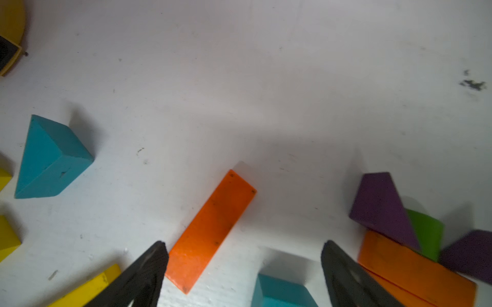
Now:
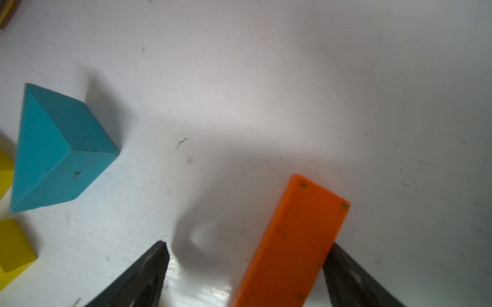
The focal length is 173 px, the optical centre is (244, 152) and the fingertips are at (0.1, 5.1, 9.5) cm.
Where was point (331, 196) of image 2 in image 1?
[246, 184]
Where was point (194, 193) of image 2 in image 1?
[148, 184]
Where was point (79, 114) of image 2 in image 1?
[66, 133]
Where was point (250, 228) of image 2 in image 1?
[188, 204]
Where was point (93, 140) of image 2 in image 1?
[76, 150]
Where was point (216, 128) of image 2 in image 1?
[164, 140]
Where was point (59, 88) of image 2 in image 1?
[51, 117]
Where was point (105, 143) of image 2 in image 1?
[84, 152]
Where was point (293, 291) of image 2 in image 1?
[212, 239]
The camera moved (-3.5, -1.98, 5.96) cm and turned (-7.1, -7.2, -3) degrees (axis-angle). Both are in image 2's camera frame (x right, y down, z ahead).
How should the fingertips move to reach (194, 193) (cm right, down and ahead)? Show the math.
Match in image 1: (148, 184)
Lens distortion: small
Without the rotation = (148, 184) rotated by (7.1, 7.2, 3) degrees = (175, 157)
Disparity in y = 157 - 193 = -36 px
Pixels from centre = 157 - 152 = 5 px
Depth = (focal length * move down - pixels from centre * move ahead) / disparity = (173 * (-1.98) - 5 * 5.96) / (-36) = (-342.54 - 29.8) / (-36) = -372.34 / (-36) = 10.3 cm
Right of the camera: about -3.0 cm
Down from the camera: about 2.3 cm
From the fingertips = (right, down, depth) - fingertips = (-3.0, 2.3, 10.3) - (0.1, 5.1, 9.5) = (-3.1, -2.8, 0.8) cm
Between the fingers? no
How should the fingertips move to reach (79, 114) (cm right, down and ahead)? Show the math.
Match in image 1: (66, 133)
Lens distortion: small
Without the rotation = (66, 133) rotated by (7.1, 7.2, 3) degrees = (104, 106)
Disparity in x = 104 - 79 = 25 px
Pixels from centre = 104 - 244 = -140 px
Depth = (focal length * move right - pixels from centre * move ahead) / disparity = (173 * (-3.5) - (-140) * 5.96) / 25 = (-605.5 - (-834.4)) / 25 = 228.9 / 25 = 9.2 cm
Right of the camera = (x - centre x) * depth / focal length = (79 - 244) * 9.2 / 173 = -8.8 cm
Down from the camera = (y - centre y) * depth / focal length = (114 - 152) * 9.2 / 173 = -2.0 cm
From the fingertips = (right, down, depth) - fingertips = (-8.8, -2.0, 9.2) - (0.1, 5.1, 9.5) = (-8.9, -7.1, -0.3) cm
Between the fingers? no
